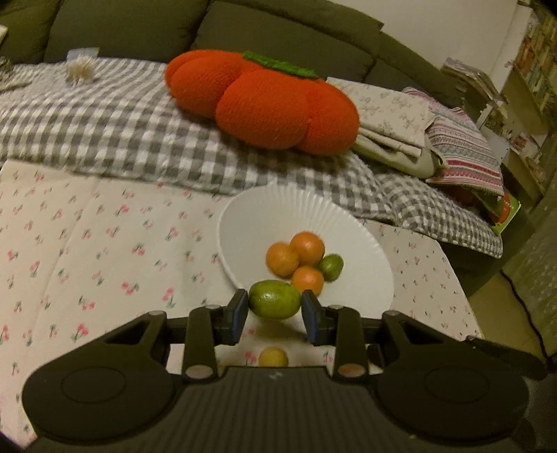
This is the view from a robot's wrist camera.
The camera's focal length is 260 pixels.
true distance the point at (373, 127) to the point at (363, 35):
46 cm
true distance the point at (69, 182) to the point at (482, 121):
183 cm
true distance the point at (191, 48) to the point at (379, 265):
82 cm
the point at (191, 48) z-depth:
64 cm
